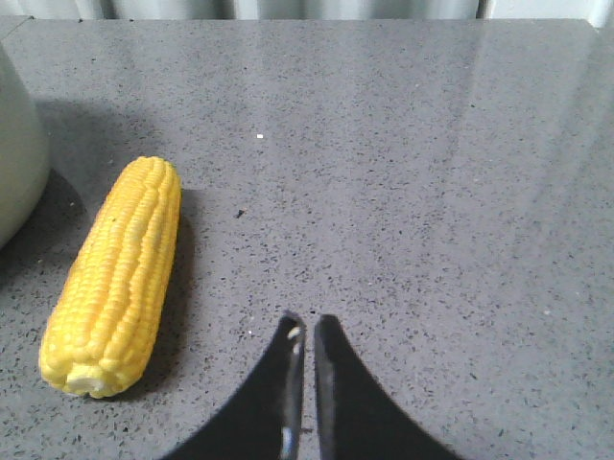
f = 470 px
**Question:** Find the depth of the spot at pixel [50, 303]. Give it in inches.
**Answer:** 11.0 inches

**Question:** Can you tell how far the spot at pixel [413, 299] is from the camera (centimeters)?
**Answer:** 27.6 centimeters

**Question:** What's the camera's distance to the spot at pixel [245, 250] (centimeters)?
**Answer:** 30.6 centimeters

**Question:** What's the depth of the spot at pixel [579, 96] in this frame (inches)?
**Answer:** 17.5 inches

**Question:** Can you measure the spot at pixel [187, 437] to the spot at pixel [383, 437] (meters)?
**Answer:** 0.183 meters

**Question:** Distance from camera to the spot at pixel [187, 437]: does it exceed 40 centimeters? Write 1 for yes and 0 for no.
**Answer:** 0

